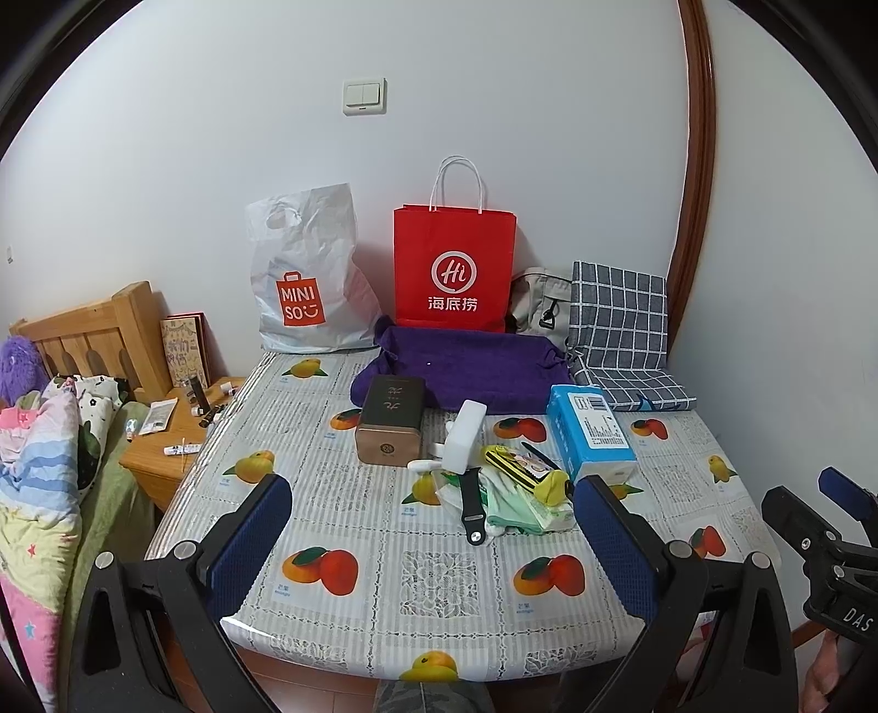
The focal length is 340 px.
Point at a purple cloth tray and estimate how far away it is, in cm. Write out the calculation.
Position in the image: (467, 367)
Endpoints: (370, 362), (570, 373)
Size in pixels = sqrt((570 - 370)^2 + (373 - 362)^2) = 200 px
Real size ≈ 35.3 cm
Depth = focal length * real size / size in pixels = 340 * 35.3 / 200 = 60.0 cm
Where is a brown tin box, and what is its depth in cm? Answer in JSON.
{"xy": [391, 419], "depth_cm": 41.3}
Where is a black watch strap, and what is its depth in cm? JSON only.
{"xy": [471, 504], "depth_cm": 36.7}
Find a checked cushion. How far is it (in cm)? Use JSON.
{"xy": [620, 328], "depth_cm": 61.3}
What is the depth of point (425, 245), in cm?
58.8
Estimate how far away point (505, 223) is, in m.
0.565
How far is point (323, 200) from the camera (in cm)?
45.7
